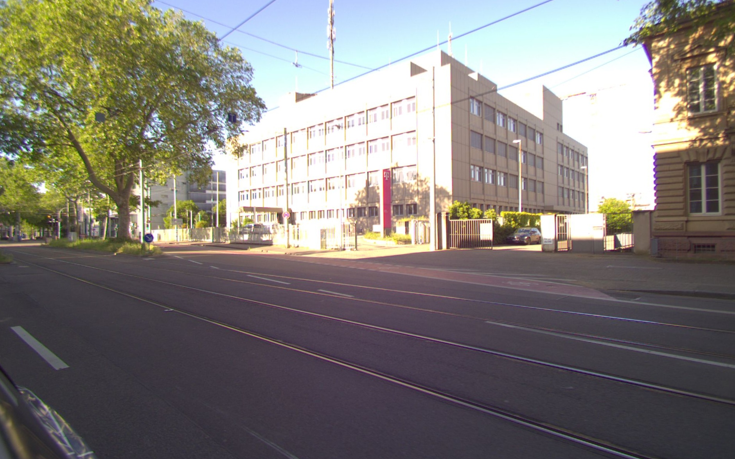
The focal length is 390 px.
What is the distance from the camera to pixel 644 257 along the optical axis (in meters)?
17.3

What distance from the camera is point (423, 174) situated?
52744 millimetres

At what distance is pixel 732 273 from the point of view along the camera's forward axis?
12.0 meters

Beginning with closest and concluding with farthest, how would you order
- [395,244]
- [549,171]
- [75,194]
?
[395,244] → [75,194] → [549,171]

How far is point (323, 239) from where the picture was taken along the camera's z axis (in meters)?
29.6

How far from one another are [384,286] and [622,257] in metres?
13.4

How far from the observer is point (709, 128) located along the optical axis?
16884 millimetres

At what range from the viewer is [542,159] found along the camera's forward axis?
76.4 metres

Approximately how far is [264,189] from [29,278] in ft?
216

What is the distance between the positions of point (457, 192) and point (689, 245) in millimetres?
34325

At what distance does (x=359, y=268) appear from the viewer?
53.0 feet

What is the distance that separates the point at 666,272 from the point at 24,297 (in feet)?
59.5

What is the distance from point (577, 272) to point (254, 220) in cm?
5873

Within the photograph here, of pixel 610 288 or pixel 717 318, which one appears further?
pixel 610 288

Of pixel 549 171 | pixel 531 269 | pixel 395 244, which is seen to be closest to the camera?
pixel 531 269

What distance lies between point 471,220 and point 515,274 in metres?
14.3

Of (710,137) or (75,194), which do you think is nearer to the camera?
(710,137)

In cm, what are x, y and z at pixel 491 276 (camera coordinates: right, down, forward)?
(407, 149, 1290)

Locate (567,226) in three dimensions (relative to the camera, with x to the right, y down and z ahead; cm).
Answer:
(1201, -20, 2356)

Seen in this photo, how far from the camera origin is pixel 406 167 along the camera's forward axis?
54.9 m

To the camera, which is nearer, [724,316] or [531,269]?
[724,316]

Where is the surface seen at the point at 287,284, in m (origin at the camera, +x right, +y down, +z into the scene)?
(-2.27, 1.51, 11.02)

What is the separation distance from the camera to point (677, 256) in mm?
17542
